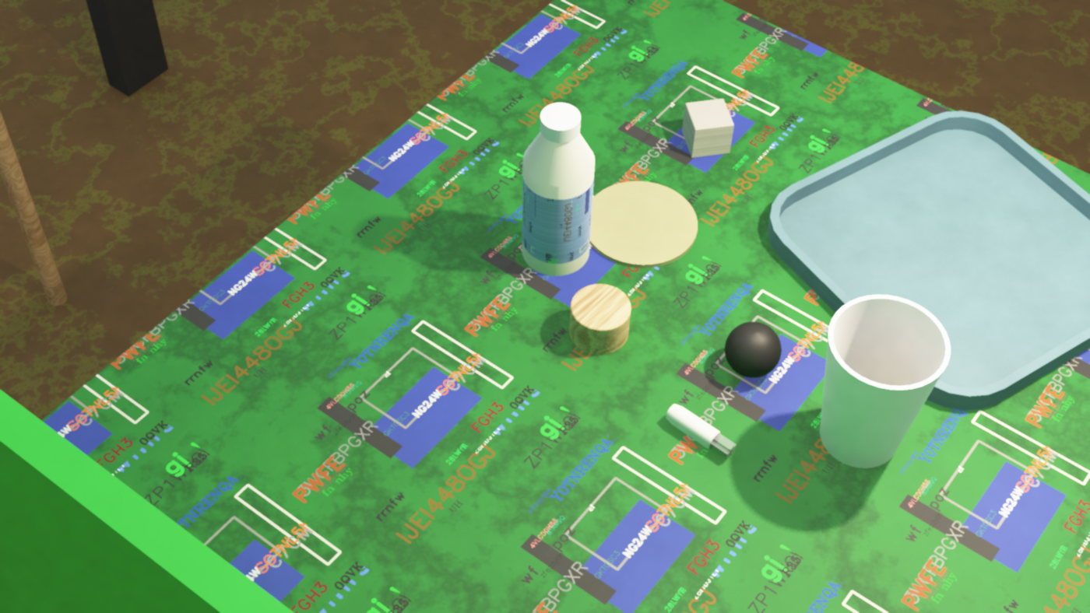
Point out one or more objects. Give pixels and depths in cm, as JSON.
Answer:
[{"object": "plug", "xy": [700, 431], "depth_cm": 107.5}, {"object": "cube", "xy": [708, 127], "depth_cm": 125.3}]

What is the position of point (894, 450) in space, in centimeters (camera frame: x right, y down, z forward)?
(25.4, 10.5, 106.9)

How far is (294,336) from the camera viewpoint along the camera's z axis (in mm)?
1143

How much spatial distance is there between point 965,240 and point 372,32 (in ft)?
5.465

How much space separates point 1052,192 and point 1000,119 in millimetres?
1374

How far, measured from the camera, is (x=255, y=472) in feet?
3.484

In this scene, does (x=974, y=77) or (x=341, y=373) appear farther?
(x=974, y=77)

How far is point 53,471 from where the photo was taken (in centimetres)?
69.9

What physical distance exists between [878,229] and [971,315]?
0.110 metres

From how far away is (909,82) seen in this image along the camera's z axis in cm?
261.8

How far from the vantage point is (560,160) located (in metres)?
1.100

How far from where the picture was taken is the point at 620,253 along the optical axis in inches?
47.22

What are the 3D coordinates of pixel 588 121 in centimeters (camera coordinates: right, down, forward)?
(3.8, -16.4, 130.5)

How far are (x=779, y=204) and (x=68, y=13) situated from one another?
187.9cm

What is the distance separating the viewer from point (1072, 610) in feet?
3.290

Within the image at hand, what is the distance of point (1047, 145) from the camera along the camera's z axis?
252.2cm

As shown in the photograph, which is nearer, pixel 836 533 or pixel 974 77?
pixel 836 533
